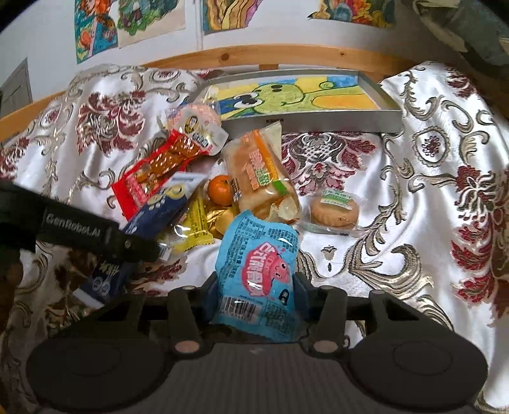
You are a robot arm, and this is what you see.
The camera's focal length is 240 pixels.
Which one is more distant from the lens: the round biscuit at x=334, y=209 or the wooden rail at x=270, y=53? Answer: the wooden rail
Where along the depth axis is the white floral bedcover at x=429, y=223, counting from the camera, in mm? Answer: 180 millimetres
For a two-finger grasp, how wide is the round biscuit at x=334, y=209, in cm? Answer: 4.9 centimetres
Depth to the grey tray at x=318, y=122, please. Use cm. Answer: 28.9 centimetres
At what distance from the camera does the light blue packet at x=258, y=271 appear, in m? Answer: 0.128 metres
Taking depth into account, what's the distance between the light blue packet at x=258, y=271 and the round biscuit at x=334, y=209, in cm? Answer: 11.5 centimetres
